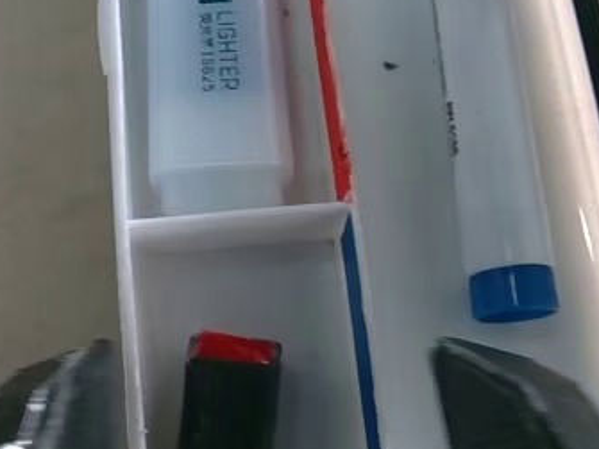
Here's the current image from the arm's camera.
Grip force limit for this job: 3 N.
<question>Measure how far the blue cap seen at 514,294 and the point seen at 227,439 are from each other. (in millimetres) Roughly is fine.</question>
<answer>About 51 mm</answer>
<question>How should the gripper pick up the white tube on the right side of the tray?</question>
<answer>Close the fingers gently across the middle of its white body, so it is not squeezed hard or pulled by its end.</answer>
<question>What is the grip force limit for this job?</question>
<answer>3 N</answer>
<question>Tell me how far into the scene the blue cap seen at 514,294 sits, measured from the camera. (in millimetres) Roughly is fine.</question>
<answer>About 118 mm</answer>
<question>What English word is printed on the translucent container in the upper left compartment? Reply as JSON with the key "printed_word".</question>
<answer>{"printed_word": "LIGHTER"}</answer>
<question>I need to know if the blue-capped highlighter seen at 213,20 is closer than 200 mm to the camera. Answer yes or no.</question>
<answer>Yes</answer>
<question>How far does the camera sit from point 444,269 in millimetres? Roughly is fine.</question>
<answer>About 127 mm</answer>
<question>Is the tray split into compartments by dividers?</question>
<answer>Yes, white dividers split the tray into compartments.</answer>
